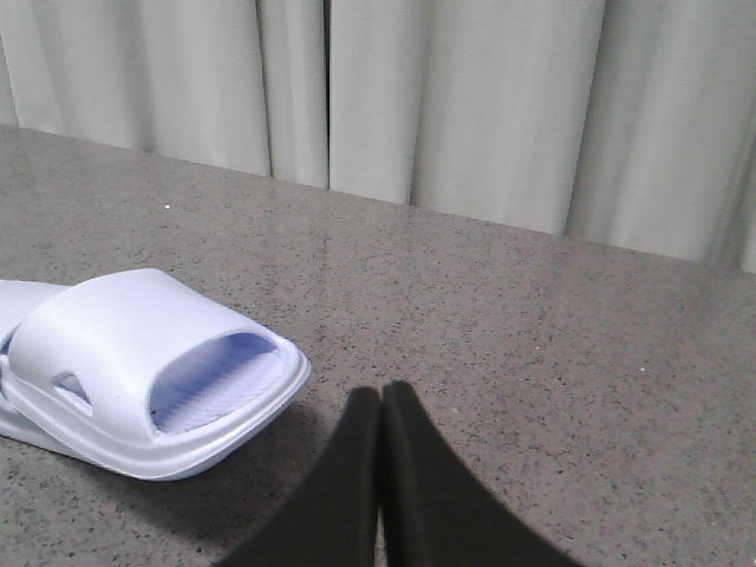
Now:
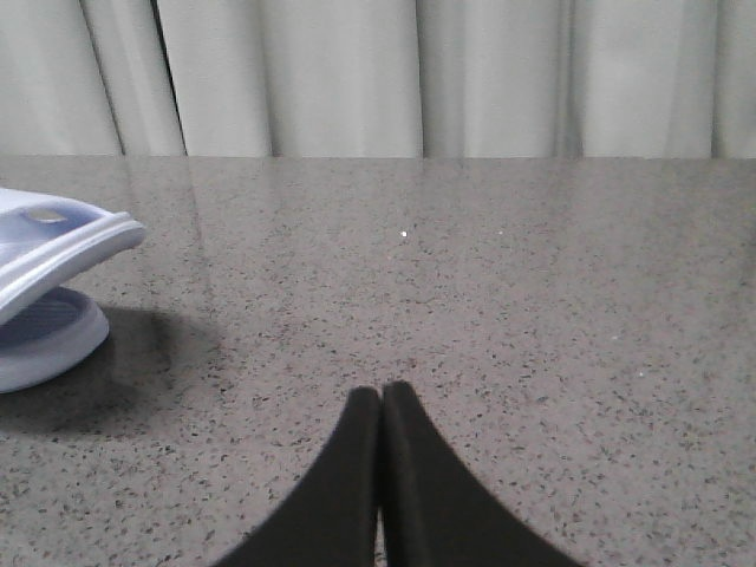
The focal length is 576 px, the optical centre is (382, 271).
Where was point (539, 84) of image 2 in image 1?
[711, 188]
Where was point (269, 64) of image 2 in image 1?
[427, 116]
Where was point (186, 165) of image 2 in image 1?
[328, 202]
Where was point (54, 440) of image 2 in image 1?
[198, 550]
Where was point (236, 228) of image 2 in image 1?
[372, 300]
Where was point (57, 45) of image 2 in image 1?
[231, 67]
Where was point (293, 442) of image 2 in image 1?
out of view
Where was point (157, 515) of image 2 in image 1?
out of view
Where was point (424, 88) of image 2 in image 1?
[582, 167]
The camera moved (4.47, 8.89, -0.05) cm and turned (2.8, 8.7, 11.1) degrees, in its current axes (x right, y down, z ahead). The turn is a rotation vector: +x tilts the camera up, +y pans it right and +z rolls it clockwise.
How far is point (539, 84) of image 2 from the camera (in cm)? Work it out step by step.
Same point in image 1: (711, 188)
Lens distortion: small
Corrected for the turn = (711, 188) rotated by (-2.8, -8.7, -11.1) degrees = (585, 172)
Parallax in y = 172 - 84 = 88 px
Pixels from centre = 172 - 271 = -99 px
Depth = (focal length × move down - pixels from centre × move ahead) / parallax = (576 × 8.89 - (-99) × (-0.05)) / 88 = (5120.64 - 4.95) / 88 = 5115.69 / 88 = 58.1 cm
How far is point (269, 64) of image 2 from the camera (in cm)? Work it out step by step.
Same point in image 1: (427, 116)
Lens distortion: small
Corrected for the turn = (427, 116) rotated by (-2.8, -8.7, -11.1) degrees = (312, 148)
Parallax in y = 148 - 64 = 84 px
Pixels from centre = 148 - 271 = -123 px
Depth = (focal length × move down - pixels from centre × move ahead) / parallax = (576 × 8.89 - (-123) × (-0.05)) / 84 = (5120.64 - 6.15) / 84 = 5114.49 / 84 = 60.9 cm
